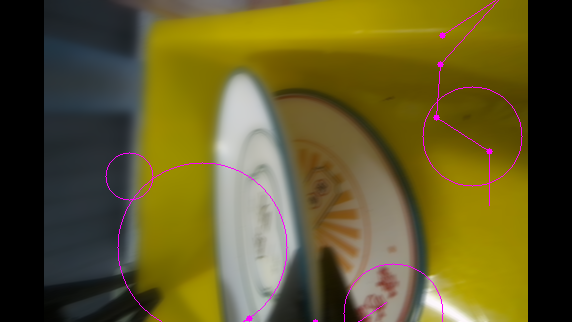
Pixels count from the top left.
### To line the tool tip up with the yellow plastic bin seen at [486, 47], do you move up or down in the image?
Up.

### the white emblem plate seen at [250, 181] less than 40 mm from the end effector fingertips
No.

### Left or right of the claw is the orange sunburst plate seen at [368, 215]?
Right.

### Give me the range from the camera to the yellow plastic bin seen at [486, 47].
Around 59 mm.

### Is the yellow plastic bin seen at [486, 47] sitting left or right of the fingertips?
Right.

